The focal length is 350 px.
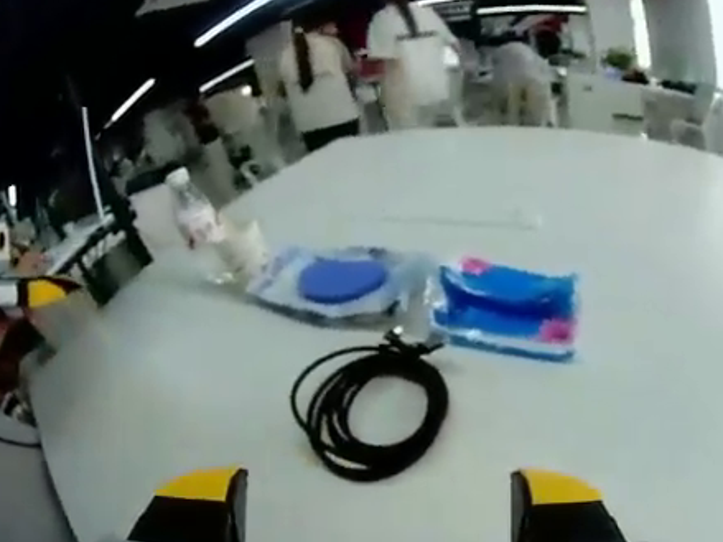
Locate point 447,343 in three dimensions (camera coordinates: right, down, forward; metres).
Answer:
(0.072, 0.060, 0.281)

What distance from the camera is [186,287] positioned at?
1.677ft

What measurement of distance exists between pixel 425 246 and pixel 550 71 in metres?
2.71

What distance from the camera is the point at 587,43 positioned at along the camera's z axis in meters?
3.15

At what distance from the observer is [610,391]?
19.5 centimetres

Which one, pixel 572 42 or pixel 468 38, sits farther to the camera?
pixel 572 42

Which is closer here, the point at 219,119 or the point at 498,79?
the point at 498,79

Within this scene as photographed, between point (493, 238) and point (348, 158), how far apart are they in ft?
1.95

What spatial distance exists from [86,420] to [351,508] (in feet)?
1.19

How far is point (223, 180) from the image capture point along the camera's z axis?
13.517ft

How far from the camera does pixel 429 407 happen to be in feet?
0.74

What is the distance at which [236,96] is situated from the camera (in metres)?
4.05

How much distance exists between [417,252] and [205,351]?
0.27m

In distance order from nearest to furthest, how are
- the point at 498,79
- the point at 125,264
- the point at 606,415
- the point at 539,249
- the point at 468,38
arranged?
the point at 606,415 → the point at 539,249 → the point at 125,264 → the point at 498,79 → the point at 468,38

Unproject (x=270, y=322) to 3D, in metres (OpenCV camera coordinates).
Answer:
(-0.100, 0.055, 0.371)

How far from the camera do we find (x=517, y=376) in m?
0.23

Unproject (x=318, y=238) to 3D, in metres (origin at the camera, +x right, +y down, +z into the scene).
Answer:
(-0.064, -0.050, 0.518)

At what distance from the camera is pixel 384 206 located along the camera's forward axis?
21.74 inches

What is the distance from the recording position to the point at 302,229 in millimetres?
561

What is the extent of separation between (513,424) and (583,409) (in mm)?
54

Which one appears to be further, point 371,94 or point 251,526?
point 371,94

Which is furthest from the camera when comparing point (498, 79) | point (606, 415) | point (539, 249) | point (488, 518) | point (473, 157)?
point (498, 79)

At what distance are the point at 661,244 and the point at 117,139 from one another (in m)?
5.65
